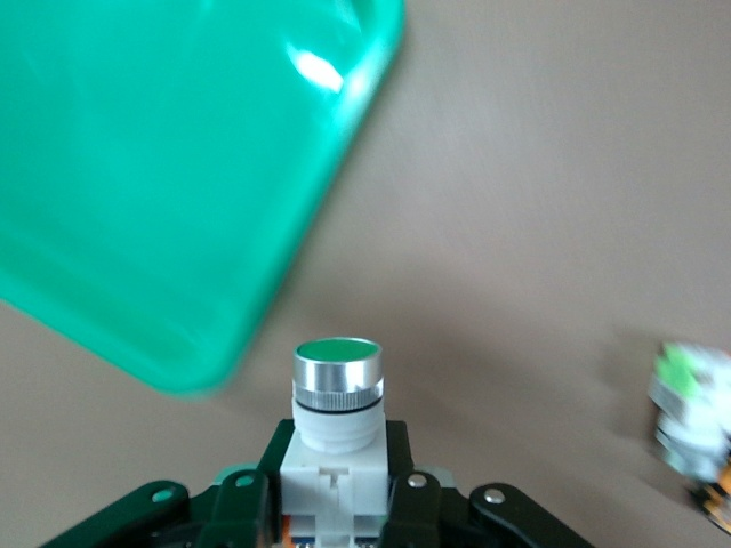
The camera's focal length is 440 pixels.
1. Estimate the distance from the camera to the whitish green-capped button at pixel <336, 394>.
127 mm
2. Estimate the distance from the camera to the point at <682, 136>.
225 mm
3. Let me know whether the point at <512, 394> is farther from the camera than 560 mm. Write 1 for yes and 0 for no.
0
